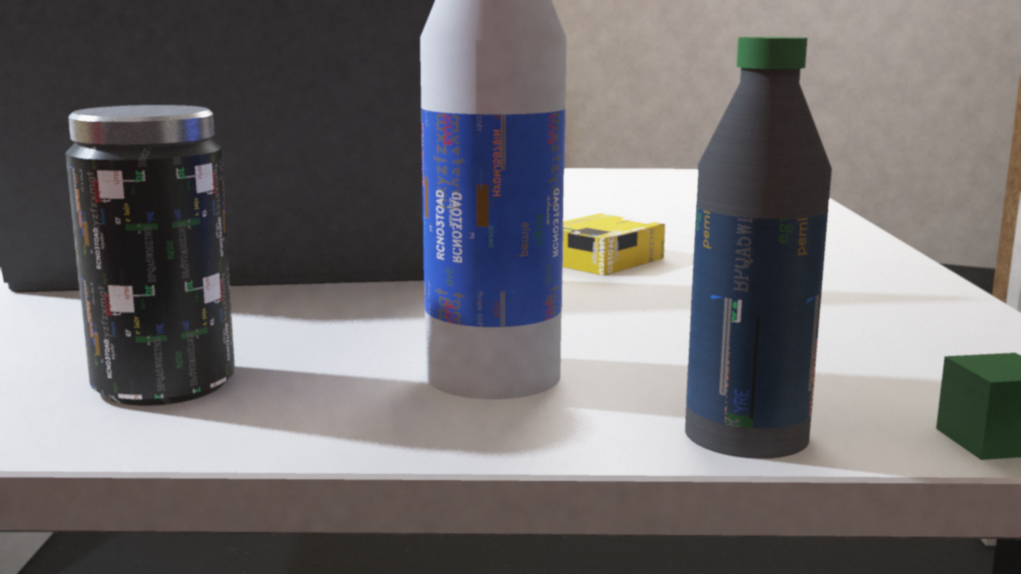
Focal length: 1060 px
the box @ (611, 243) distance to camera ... 82 centimetres
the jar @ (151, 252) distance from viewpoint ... 52 centimetres
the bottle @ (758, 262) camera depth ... 46 centimetres
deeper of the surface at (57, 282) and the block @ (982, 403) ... the surface at (57, 282)
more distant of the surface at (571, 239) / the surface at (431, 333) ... the surface at (571, 239)
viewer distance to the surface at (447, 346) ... 56 centimetres
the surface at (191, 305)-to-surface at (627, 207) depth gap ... 57 centimetres
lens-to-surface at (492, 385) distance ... 56 centimetres
